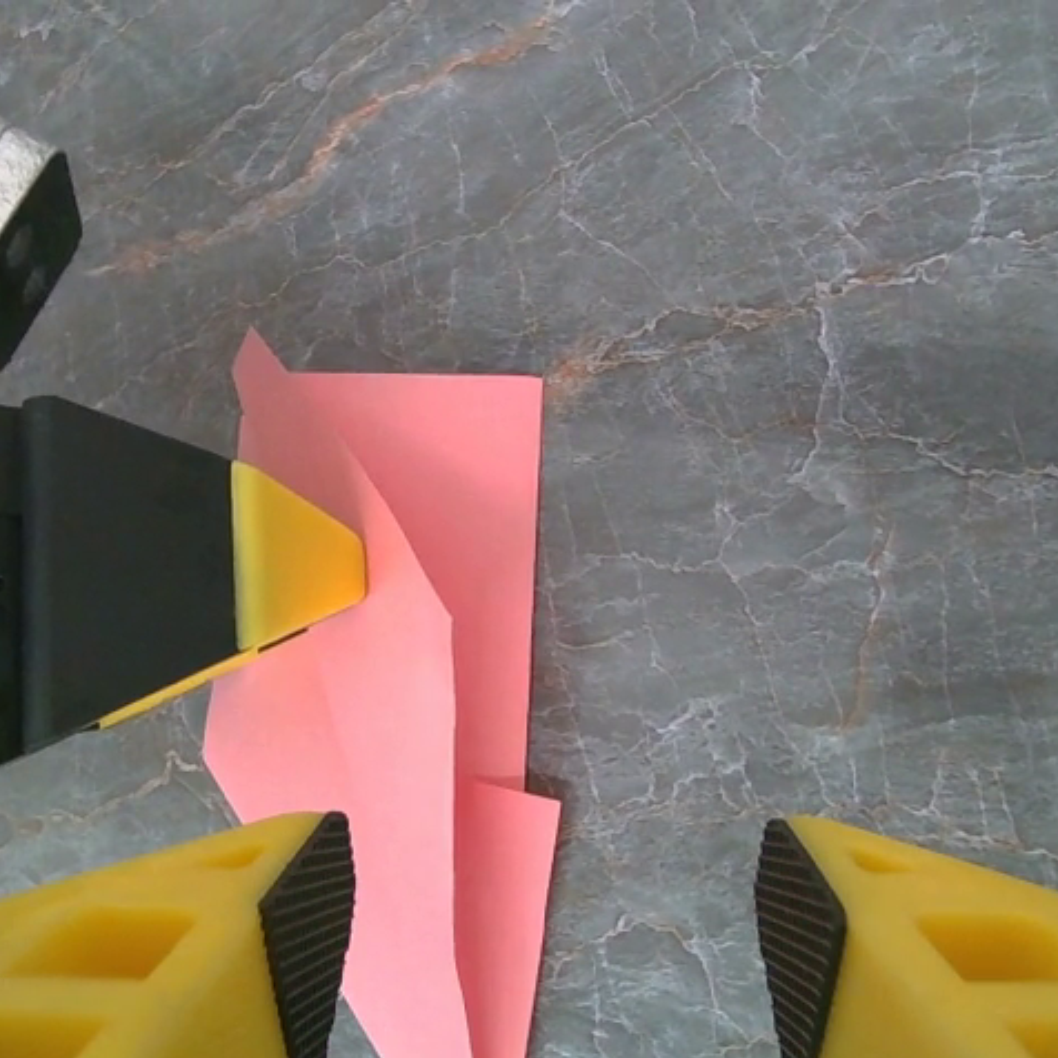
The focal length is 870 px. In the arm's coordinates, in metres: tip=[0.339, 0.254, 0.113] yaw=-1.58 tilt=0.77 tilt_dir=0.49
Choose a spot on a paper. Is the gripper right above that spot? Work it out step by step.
Paper: pixel (383, 716)
Where the gripper would land: (755, 783)
Gap right in the picture ≈ -0.085 m
Gap up in the picture ≈ 0.014 m
Picture right, in the arm's axes = (cos(yaw), sin(yaw)) = (cos(-1.58), sin(-1.58)) = (-0.009, -1.000)
Picture up, in the arm's axes = (-sin(yaw), cos(yaw)) = (1.000, -0.009)
Move = gap right × picture right + gap up × picture up = -0.085 × (-0.009, -1.000) + 0.014 × (1.000, -0.009) = (0.015, 0.085) m
Goal = tip + move = (0.339, 0.254) + (0.015, 0.085) = (0.354, 0.339) m
Distance to move = √(0.015² + 0.085²) = 0.086 m
Lined up (within 0.02 m)? 0.086 ≥ 0.02, so no
